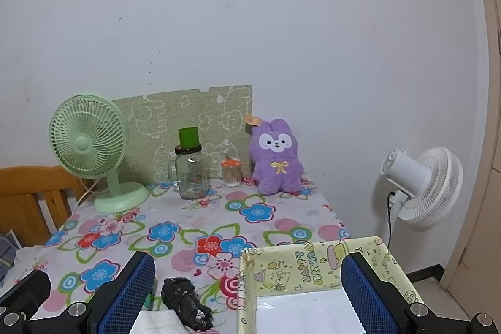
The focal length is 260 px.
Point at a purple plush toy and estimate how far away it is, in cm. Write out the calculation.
Location: (278, 170)
Edges: (254, 160), (297, 154)
Apparent size = sqrt((297 - 254)^2 + (160 - 154)^2) = 43 px
True size: about 12.0 cm
Depth = focal length * true size / apparent size = 260 * 12.0 / 43 = 72.6 cm
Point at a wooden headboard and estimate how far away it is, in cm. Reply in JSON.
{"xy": [25, 186], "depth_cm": 72.9}
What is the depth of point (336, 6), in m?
0.63
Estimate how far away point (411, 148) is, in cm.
83.5
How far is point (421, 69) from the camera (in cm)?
71.6
